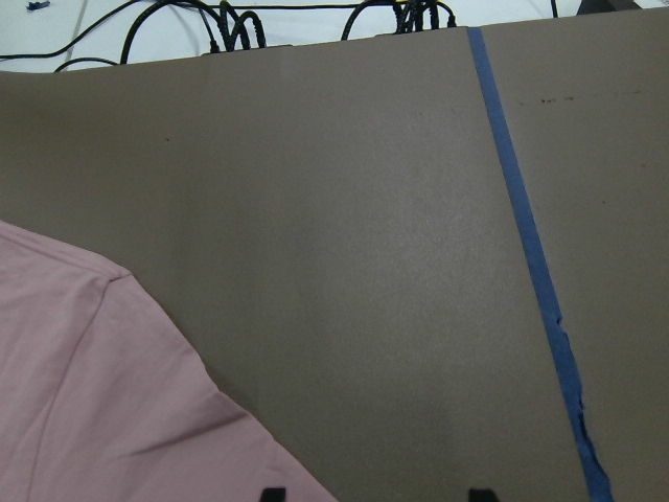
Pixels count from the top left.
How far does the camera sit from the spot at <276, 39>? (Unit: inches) 20.2
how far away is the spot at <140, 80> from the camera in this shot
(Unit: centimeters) 35.0
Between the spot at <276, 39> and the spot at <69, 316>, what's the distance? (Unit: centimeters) 37.1
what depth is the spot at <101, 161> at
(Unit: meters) 0.316
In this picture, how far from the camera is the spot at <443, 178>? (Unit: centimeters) 29.0
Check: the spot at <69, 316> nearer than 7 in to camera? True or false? false
